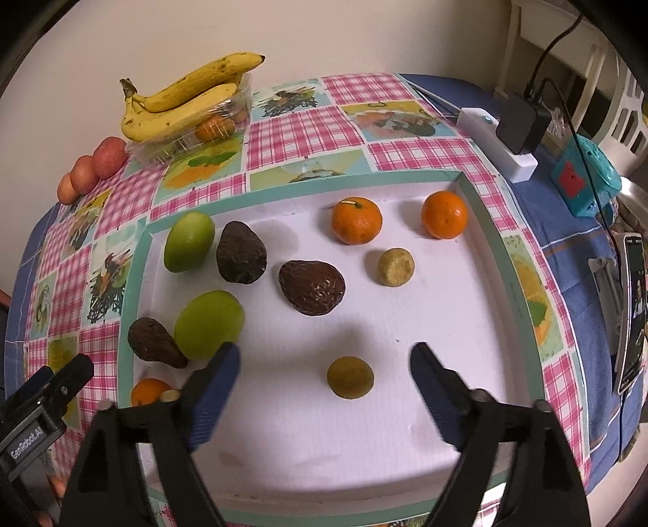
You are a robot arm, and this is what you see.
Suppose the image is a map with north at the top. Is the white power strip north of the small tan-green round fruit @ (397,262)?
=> Yes.
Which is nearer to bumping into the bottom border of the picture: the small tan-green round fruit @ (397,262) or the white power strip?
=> The small tan-green round fruit.
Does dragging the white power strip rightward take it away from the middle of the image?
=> Yes.
